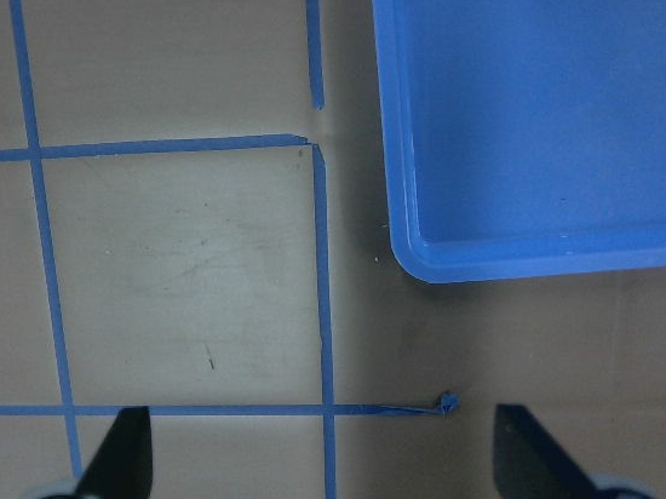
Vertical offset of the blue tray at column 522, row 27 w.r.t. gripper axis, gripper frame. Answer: Up: 6.5 in
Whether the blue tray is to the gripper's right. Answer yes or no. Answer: Yes
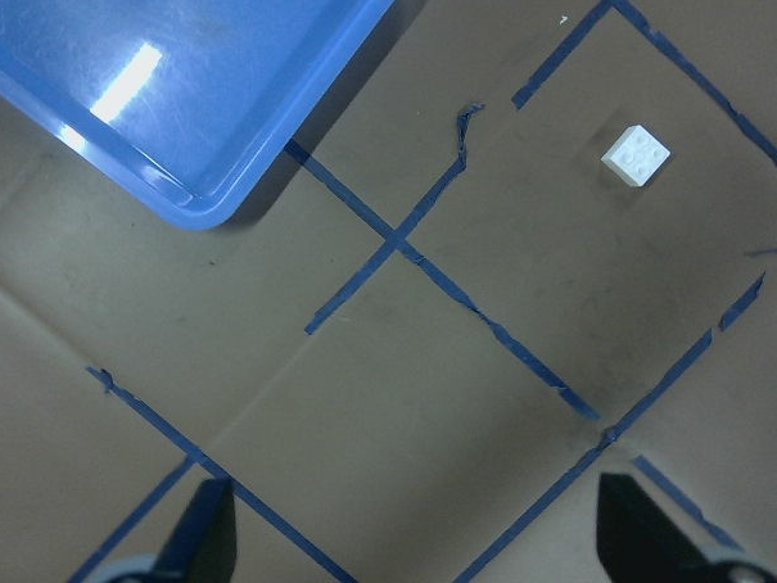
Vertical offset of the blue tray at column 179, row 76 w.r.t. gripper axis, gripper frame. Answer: Up: 6.8 in
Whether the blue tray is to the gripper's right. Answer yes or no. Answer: No
